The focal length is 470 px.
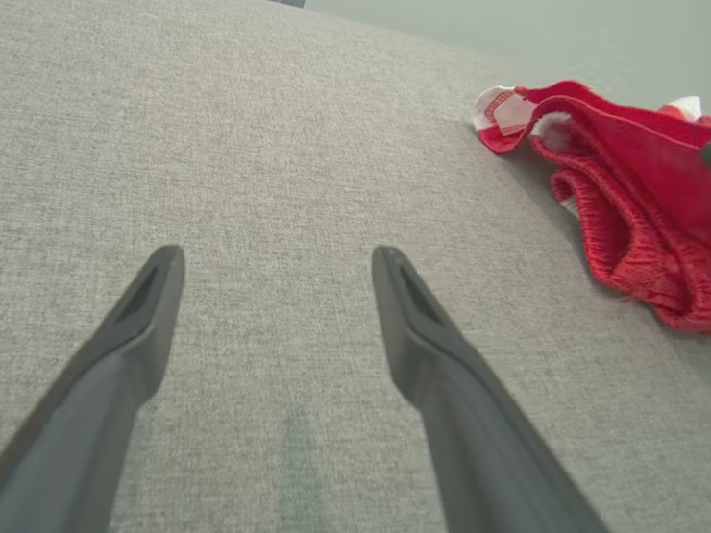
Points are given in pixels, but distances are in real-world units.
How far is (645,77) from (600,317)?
968 mm

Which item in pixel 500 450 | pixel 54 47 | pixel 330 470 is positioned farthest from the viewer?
pixel 54 47

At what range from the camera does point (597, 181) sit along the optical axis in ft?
0.816

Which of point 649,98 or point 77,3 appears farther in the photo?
point 649,98

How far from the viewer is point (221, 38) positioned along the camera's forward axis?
267mm

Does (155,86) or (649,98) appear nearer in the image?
(155,86)

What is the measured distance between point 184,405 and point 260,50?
0.224 meters

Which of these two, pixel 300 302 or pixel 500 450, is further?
pixel 300 302

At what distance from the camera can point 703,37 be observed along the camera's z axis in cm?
95.1

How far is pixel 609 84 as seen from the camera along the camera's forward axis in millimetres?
979

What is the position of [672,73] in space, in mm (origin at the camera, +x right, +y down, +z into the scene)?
(613, -380, 1002)

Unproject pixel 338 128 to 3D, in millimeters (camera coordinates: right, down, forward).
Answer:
(-9, -72, 243)

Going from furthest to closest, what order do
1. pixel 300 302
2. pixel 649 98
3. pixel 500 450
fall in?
pixel 649 98
pixel 300 302
pixel 500 450

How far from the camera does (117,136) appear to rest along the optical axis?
7.05 inches

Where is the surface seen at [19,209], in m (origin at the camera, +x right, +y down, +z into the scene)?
(-0.114, -0.019, 0.141)

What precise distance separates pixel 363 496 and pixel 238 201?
11.2 cm

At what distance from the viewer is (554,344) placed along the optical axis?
0.678 ft

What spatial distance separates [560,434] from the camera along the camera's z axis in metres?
0.183

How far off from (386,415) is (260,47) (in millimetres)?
228

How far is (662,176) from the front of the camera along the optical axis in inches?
9.31

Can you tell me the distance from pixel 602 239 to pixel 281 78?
18.3 cm

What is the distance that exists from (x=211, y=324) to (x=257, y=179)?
0.073 meters

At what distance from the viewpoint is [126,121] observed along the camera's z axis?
0.186 m
